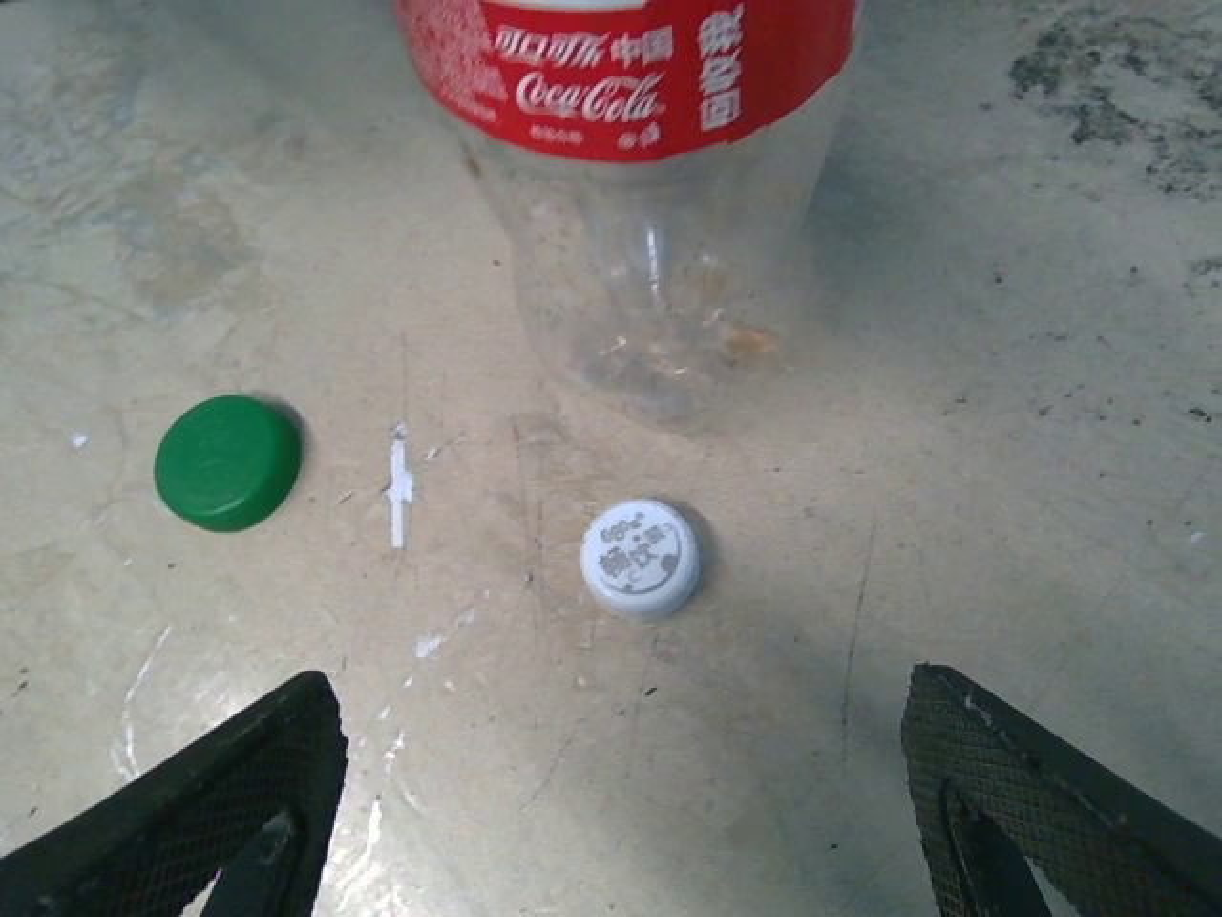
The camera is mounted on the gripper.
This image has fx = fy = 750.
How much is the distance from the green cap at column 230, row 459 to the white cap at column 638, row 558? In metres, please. 0.123 metres
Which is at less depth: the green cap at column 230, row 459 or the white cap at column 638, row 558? the white cap
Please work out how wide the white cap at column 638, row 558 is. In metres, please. 0.030 metres
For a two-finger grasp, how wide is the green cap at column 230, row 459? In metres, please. 0.041 metres
